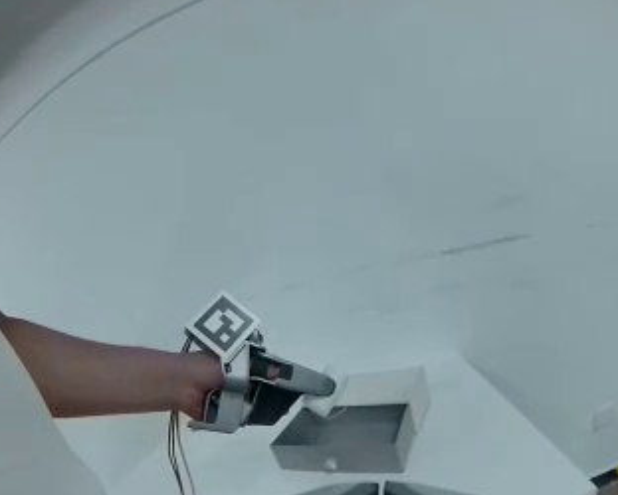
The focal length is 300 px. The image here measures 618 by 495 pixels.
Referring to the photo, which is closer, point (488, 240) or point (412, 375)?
point (412, 375)

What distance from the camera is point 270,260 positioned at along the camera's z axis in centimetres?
84.7

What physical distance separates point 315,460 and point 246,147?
80.4cm

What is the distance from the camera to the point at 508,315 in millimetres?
703

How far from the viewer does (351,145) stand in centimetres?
82.9

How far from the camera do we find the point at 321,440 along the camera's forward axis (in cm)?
49.2

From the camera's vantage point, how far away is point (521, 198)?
72.6cm

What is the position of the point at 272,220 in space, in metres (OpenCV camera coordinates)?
(-0.099, -0.073, 0.854)

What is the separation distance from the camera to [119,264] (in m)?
0.951

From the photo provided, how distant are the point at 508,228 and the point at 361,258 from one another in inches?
16.48

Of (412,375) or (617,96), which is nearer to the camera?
(412,375)

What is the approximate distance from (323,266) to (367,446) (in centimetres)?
51.4

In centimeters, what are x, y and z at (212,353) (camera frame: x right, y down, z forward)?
(-11.0, 11.1, 32.1)

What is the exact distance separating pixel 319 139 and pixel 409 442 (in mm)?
767

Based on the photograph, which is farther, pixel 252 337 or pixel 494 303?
pixel 494 303

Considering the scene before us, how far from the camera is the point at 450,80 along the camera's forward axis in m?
0.794

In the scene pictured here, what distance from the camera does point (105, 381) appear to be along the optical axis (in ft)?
0.929
